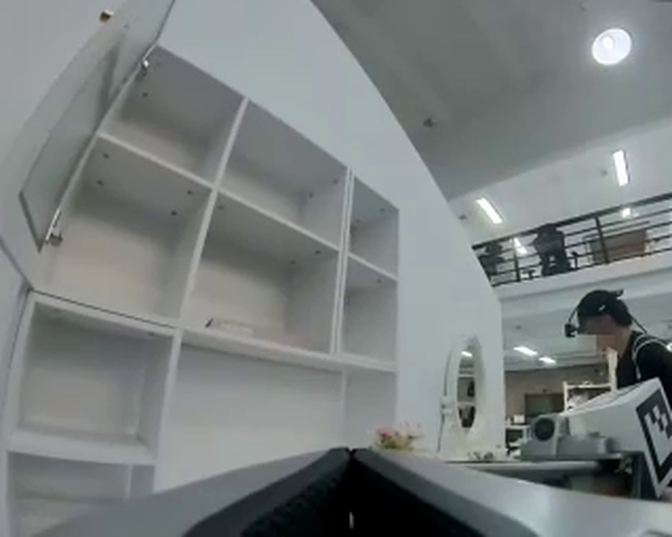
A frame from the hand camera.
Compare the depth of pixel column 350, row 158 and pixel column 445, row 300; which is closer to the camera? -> pixel column 350, row 158
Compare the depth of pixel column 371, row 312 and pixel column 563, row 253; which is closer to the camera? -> pixel column 371, row 312
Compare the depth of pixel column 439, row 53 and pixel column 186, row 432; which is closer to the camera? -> pixel column 186, row 432
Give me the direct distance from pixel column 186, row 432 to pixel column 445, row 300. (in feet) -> 5.3 ft
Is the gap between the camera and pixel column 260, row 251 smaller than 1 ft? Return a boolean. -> false
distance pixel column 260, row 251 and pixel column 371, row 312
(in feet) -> 1.5 ft
